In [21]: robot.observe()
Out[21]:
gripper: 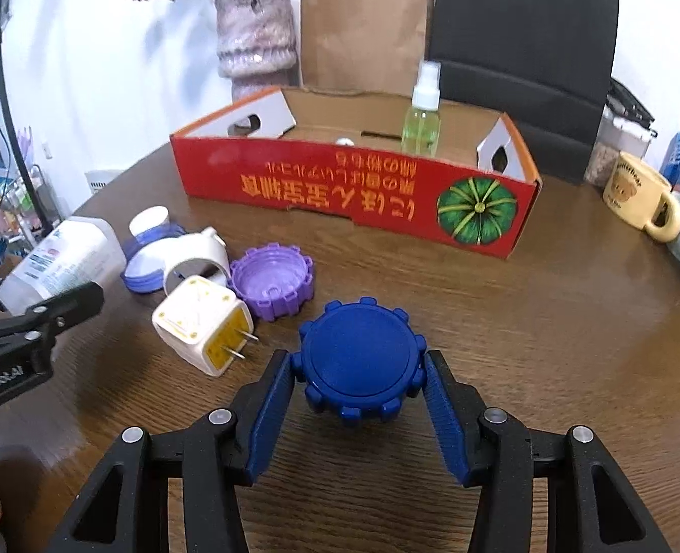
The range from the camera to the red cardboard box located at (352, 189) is 9.0 in.
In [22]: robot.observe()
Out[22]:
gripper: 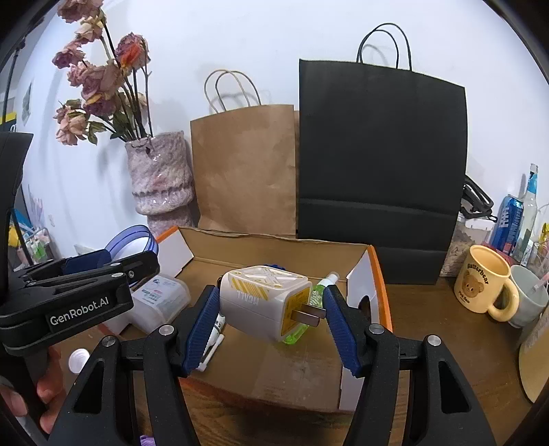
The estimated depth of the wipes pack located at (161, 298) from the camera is 8.8 in.
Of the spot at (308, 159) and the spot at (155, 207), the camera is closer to the spot at (308, 159).
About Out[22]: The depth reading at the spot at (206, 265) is 14.1 in.
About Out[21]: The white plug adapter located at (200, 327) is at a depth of 5.6 in.
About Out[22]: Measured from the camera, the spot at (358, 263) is 11.2 in away.
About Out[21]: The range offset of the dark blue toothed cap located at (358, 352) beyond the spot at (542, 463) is 2.2 in.
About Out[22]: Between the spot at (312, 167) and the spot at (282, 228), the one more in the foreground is the spot at (312, 167).
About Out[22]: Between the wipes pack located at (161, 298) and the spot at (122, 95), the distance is 13.2 in.
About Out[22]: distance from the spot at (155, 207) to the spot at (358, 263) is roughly 13.8 in
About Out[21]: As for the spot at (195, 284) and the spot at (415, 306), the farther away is the spot at (415, 306).
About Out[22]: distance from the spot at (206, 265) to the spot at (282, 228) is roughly 5.9 in
